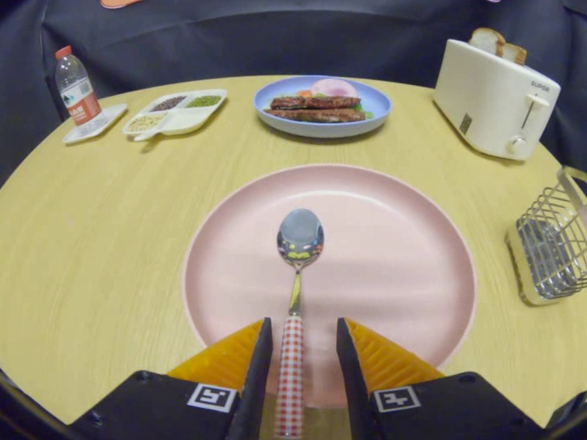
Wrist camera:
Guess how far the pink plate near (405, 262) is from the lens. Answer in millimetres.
178 mm.
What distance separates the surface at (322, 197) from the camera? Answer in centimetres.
22.3 cm.
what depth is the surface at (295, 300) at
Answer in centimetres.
15.3 cm.
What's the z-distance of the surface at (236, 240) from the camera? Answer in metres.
0.194 m.
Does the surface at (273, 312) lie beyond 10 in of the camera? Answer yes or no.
No.
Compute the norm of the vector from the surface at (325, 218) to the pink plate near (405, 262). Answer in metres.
0.075 m.
